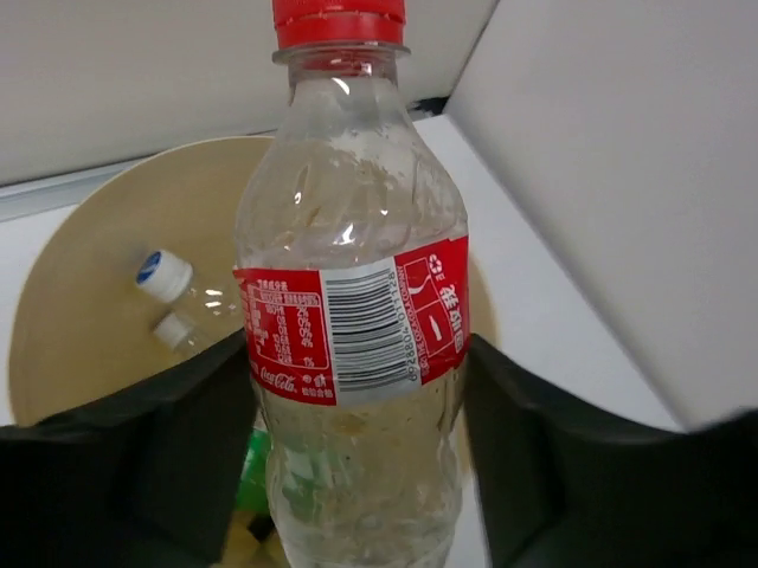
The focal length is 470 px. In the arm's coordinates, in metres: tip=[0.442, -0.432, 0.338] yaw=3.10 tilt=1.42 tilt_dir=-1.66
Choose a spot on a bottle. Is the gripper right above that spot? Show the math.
Bottle: at (351, 233)
Going straight down, the gripper lands at: (360, 340)
Error right in the image ≈ -0.014 m
Error up in the image ≈ 0.005 m
Image right, in the arm's axes = (cos(yaw), sin(yaw)) = (cos(3.10), sin(3.10)) = (-0.999, 0.042)
Image up, in the arm's axes = (-sin(yaw), cos(yaw)) = (-0.042, -0.999)
Move = error right · image right + error up · image up = -0.014 · (-0.999, 0.042) + 0.005 · (-0.042, -0.999) = (0.014, -0.006) m
Goal = tip + move = (0.442, -0.432) + (0.014, -0.006) = (0.456, -0.438) m
Distance to move = √(0.014² + (-0.006)²) = 0.015 m
Lined up (within 0.02 m)? 0.015 < 0.02, so yes
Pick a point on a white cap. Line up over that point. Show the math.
White cap: at (164, 277)
Going straight down, the gripper lands at: (360, 340)
Error right in the image ≈ -0.093 m
Error up in the image ≈ 0.089 m
Image right, in the arm's axes = (cos(yaw), sin(yaw)) = (cos(3.10), sin(3.10)) = (-0.999, 0.042)
Image up, in the arm's axes = (-sin(yaw), cos(yaw)) = (-0.042, -0.999)
Move = error right · image right + error up · image up = -0.093 · (-0.999, 0.042) + 0.089 · (-0.042, -0.999) = (0.089, -0.093) m
Goal = tip + move = (0.442, -0.432) + (0.089, -0.093) = (0.531, -0.525) m
Distance to move = √(0.089² + (-0.093)²) = 0.129 m
Already lined up (within 0.02 m)? 0.129 ≥ 0.02, so no
